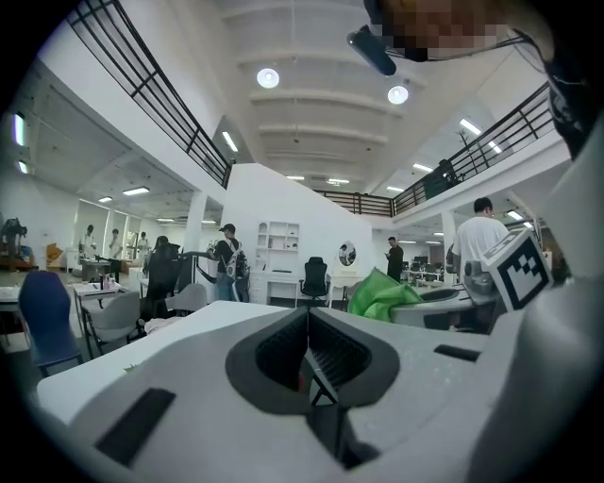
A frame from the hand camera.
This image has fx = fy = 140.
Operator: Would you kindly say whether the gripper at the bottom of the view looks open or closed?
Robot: It looks closed.
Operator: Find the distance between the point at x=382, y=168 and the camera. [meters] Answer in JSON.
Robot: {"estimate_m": 5.52}
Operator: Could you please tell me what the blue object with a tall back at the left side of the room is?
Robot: A chair.
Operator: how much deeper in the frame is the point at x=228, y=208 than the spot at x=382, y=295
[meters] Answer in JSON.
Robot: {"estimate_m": 3.05}
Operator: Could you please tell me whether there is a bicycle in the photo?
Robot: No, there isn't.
